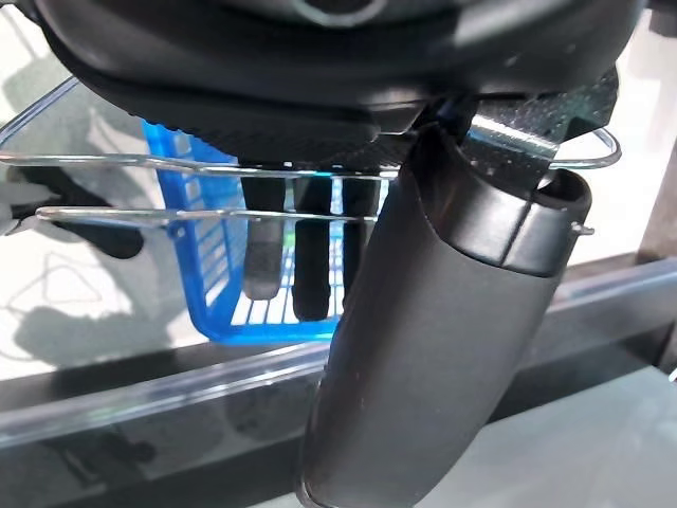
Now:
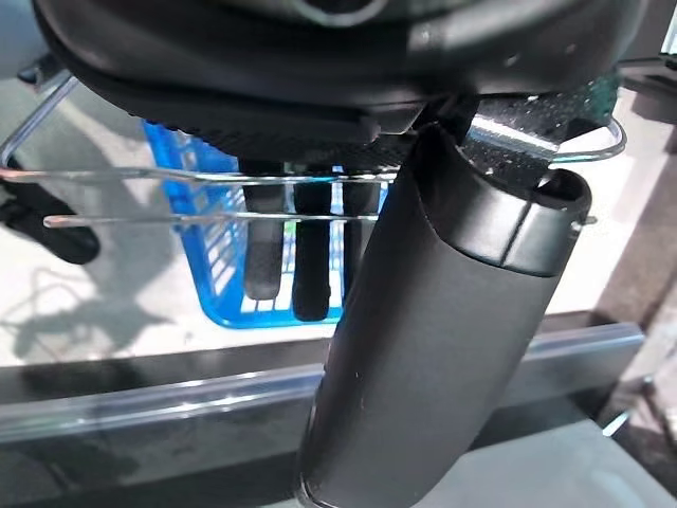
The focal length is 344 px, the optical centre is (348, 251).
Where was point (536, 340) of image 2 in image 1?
[581, 285]
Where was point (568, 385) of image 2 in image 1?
[620, 331]
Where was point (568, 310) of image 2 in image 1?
[607, 256]
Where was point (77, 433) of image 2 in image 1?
[142, 416]
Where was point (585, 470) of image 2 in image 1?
[651, 416]
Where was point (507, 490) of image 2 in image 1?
[570, 443]
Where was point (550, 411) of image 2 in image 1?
[605, 359]
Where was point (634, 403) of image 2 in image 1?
out of view
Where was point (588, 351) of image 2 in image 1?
[638, 291]
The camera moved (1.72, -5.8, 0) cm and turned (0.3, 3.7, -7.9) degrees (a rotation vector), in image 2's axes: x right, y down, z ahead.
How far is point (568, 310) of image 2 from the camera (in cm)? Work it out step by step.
Same point in image 1: (607, 256)
Lens distortion: small
With the camera's turn undone = (607, 256) rotated by (-0.3, -3.7, 7.9) degrees = (571, 290)
Disparity in y = 290 − 310 = -20 px
Pixels from centre = 290 − 251 = 39 px
Depth = (focal length × move down − pixels from centre × move ahead) ÷ disparity = (344 × (-5.8) − 39 × 0) ÷ (-20) = (-1995.2 − 0) ÷ (-20) = -1995.2 ÷ (-20) = 99.8 cm
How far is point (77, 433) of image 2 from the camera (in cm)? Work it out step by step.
Same point in image 1: (142, 416)
Lens distortion: small
With the camera's turn undone = (142, 416) rotated by (-0.3, -3.7, 7.9) degrees = (88, 393)
Disparity in y = 393 − 433 = -40 px
Pixels from centre = 393 − 251 = 142 px
Depth = (focal length × move down − pixels from centre × move ahead) ÷ disparity = (344 × (-5.8) − 142 × 0) ÷ (-40) = (-1995.2 − 0) ÷ (-40) = -1995.2 ÷ (-40) = 49.9 cm
